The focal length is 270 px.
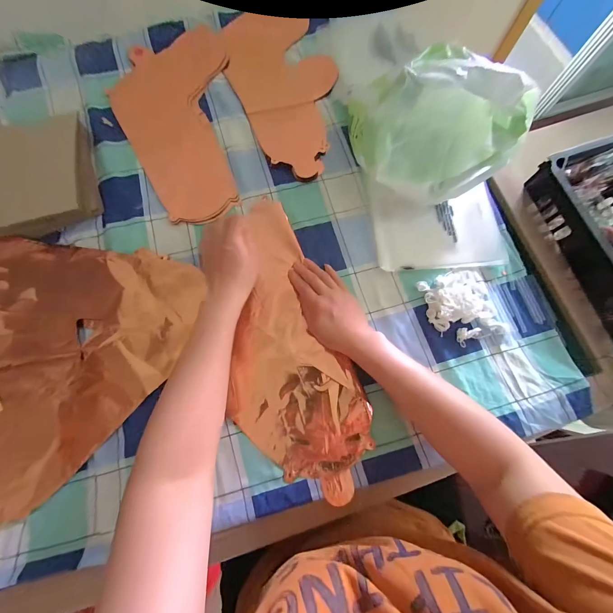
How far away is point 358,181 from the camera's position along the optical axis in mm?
474

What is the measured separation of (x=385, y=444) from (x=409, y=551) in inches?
4.65

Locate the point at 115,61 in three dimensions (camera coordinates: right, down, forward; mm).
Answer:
(-379, -486, 543)

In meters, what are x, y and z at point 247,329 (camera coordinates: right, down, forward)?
(-0.088, 0.034, 0.404)

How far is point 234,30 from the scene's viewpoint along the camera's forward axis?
0.559 m

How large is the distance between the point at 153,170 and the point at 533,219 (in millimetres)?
663

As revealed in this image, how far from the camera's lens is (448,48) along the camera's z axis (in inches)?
15.80

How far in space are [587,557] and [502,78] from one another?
51.1 cm

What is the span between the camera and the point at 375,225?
1.472 ft

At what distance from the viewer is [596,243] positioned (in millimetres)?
412

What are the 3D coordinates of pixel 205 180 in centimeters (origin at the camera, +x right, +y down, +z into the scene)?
(-17.5, -21.8, 47.2)

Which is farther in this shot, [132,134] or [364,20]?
[364,20]

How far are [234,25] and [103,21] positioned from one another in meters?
0.264

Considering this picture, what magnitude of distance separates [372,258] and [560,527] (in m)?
0.348

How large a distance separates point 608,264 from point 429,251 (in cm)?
25.5

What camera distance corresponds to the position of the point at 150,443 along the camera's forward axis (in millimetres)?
265

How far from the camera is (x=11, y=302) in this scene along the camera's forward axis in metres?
0.412

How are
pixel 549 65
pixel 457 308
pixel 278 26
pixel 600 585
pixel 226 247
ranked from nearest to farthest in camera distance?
pixel 600 585, pixel 226 247, pixel 457 308, pixel 278 26, pixel 549 65

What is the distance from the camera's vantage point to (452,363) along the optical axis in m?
0.396

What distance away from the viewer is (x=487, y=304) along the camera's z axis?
1.364 feet

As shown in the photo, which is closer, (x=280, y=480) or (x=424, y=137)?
(x=280, y=480)

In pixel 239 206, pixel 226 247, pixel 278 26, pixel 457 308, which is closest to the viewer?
pixel 226 247

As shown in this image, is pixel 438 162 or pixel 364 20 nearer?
pixel 438 162
